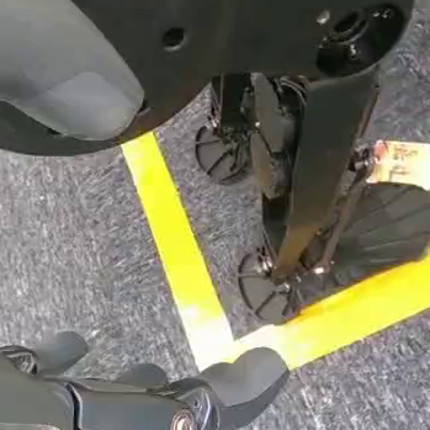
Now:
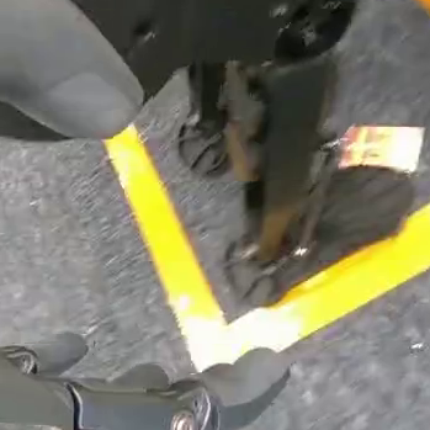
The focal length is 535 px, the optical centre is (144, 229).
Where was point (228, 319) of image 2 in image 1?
[237, 334]
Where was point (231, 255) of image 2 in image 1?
[244, 267]
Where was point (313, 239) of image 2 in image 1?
[333, 257]
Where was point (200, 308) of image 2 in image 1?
[208, 319]
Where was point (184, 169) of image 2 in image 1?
[199, 173]
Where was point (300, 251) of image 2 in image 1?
[319, 269]
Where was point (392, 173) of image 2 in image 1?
[420, 192]
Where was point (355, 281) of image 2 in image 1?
[374, 304]
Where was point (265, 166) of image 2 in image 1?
[290, 181]
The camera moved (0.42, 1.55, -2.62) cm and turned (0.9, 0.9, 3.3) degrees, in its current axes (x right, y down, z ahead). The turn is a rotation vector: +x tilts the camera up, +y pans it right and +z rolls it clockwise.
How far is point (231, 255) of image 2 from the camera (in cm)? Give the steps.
Match in image 1: (244, 267)
Lens distortion: small
With the camera's turn undone = (244, 267) rotated by (-0.9, -0.9, -3.3) degrees = (238, 270)
Parallax in y = 270 - 255 = 15 px
Pixels from centre = 270 - 229 = 41 px
Depth = (focal length * move down - pixels from centre * move ahead) / parallax = (535 * 1.55 - 41 * (-2.62)) / 15 = (829.25 - (-107.42)) / 15 = 936.67 / 15 = 62.4 cm
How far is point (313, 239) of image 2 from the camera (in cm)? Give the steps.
Match in image 1: (333, 257)
Lens distortion: small
With the camera's turn undone = (333, 257) rotated by (-0.9, -0.9, -3.3) degrees = (325, 255)
Parallax in y = 255 - 239 = 16 px
Pixels from centre = 255 - 229 = 26 px
Depth = (focal length * move down - pixels from centre * move ahead) / parallax = (535 * 1.55 - 26 * (-2.62)) / 16 = (829.25 - (-68.12)) / 16 = 897.37 / 16 = 56.1 cm
